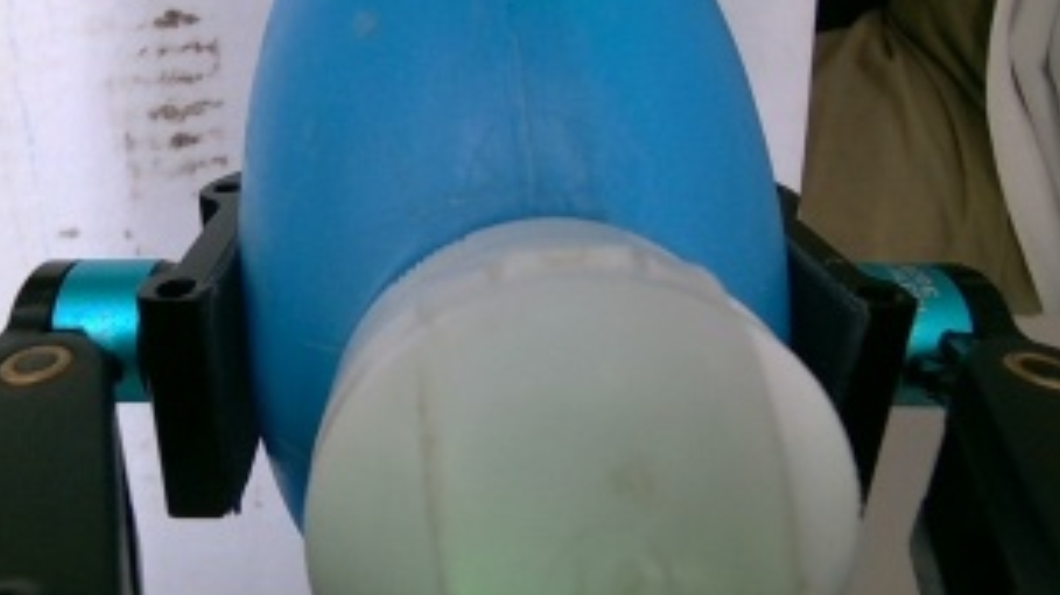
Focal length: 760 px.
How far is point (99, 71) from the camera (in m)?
0.285
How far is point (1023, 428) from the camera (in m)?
0.065
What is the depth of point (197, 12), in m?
0.280
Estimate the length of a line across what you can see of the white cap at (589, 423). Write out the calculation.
Actual size ≈ 4.1 cm
Endpoints: (323, 423), (837, 423)
Size in the image = 837 - 323 = 514 px
